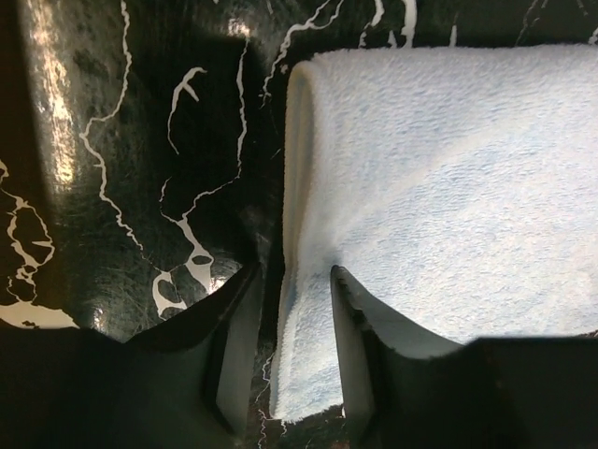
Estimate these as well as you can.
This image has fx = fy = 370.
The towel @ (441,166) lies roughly 7.0 cm from the fingertips.
